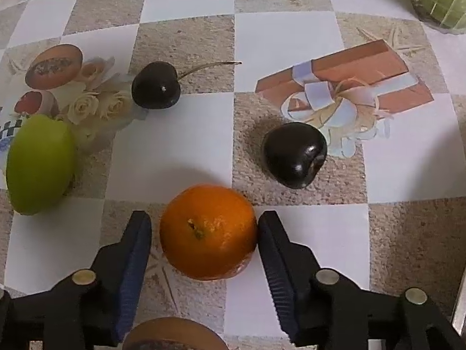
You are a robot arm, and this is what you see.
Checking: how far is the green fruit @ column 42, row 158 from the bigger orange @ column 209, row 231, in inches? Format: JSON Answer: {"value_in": 3.6}
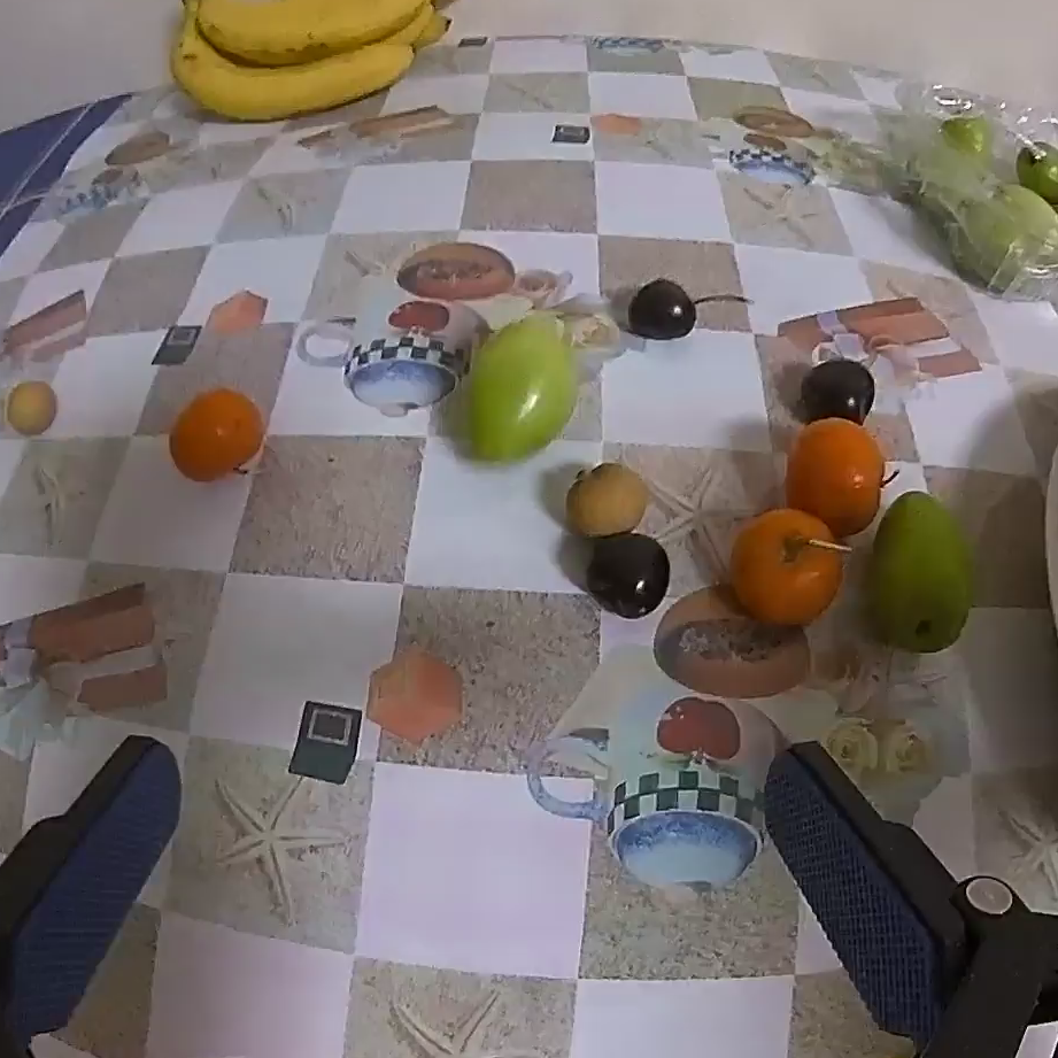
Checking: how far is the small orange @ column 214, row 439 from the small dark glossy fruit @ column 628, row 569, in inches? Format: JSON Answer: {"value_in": 5.9}
